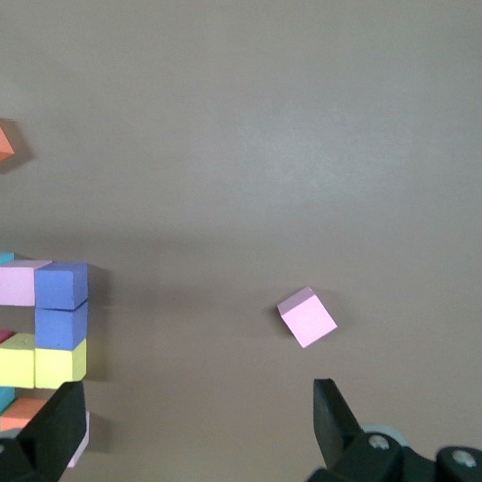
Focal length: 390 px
Prompt: Along the line the hand is pointing, how far ahead of the fingertips does the pink block at [305, 315] lie in centimetres?
Response: About 39.0 cm.

Prompt: How far to the left or right of where the gripper is pointing is the pink block at [305, 315] in centimetres?
Response: Estimate: 13.0 cm to the right.

